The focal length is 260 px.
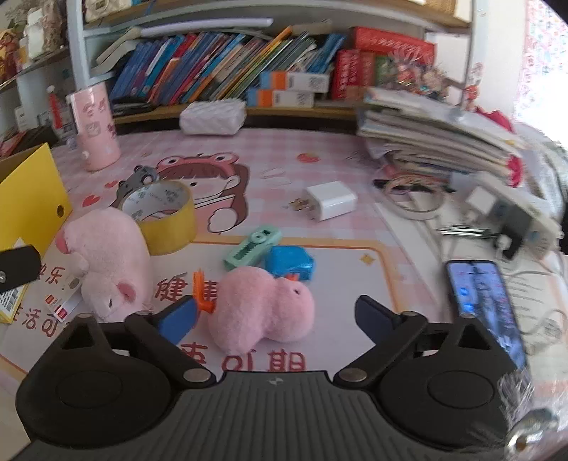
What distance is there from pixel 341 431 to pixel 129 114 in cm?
76.5

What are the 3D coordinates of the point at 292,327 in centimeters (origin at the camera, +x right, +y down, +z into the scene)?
(1.3, 6.6, 18.1)

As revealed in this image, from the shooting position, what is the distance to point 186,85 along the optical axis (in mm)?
579

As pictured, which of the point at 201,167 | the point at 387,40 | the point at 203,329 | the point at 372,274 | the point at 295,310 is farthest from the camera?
the point at 387,40

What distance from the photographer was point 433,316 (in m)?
0.21

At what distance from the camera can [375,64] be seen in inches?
21.54

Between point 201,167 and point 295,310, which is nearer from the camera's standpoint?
point 295,310

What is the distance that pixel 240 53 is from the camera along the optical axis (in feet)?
1.72

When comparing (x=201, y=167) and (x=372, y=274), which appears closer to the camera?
(x=372, y=274)

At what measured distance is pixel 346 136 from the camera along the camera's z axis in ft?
1.74

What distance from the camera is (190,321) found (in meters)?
0.12

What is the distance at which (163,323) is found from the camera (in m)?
0.09

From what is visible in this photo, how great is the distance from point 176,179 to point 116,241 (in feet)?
0.72

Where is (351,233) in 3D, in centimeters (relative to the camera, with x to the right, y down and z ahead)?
(9.0, -0.2, 29.7)

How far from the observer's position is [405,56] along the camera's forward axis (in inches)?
18.26

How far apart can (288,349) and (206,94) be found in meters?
0.64

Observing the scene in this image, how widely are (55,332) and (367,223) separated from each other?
37.3 centimetres

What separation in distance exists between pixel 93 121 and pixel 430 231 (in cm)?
57.7

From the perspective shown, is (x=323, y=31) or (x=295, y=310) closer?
(x=295, y=310)

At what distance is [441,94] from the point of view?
19.23 inches

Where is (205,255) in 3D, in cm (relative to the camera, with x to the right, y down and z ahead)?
(-7.2, 2.1, 27.0)

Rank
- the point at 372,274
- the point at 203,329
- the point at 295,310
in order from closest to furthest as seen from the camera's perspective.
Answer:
the point at 295,310, the point at 203,329, the point at 372,274

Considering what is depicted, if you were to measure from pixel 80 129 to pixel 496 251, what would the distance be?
693 millimetres
